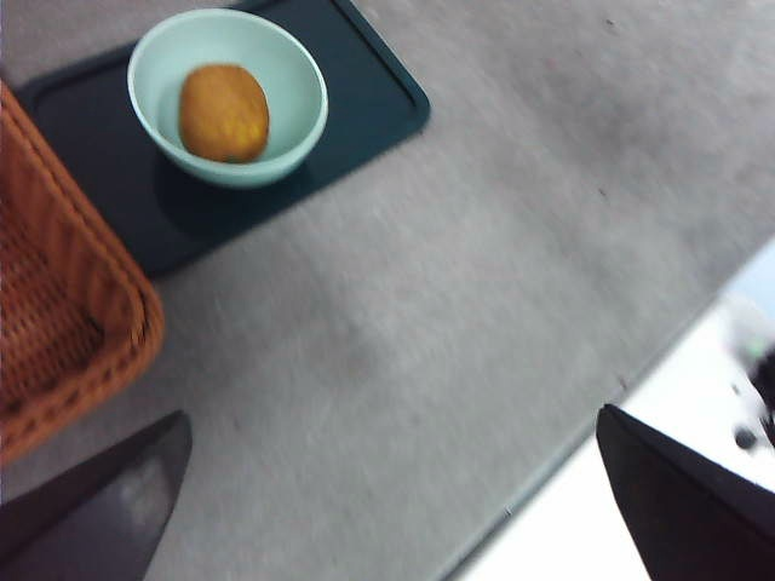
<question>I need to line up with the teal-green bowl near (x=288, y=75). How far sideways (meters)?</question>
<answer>left: 0.078 meters</answer>
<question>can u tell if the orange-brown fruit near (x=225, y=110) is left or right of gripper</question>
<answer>left</answer>
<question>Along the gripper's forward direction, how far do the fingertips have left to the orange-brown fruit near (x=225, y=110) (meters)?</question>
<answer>approximately 0.268 meters</answer>
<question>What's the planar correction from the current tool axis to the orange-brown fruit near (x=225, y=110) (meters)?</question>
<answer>left: 0.111 meters / up: 0.055 meters</answer>
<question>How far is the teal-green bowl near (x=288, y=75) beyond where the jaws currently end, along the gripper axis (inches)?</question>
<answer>approximately 12.4 inches</answer>
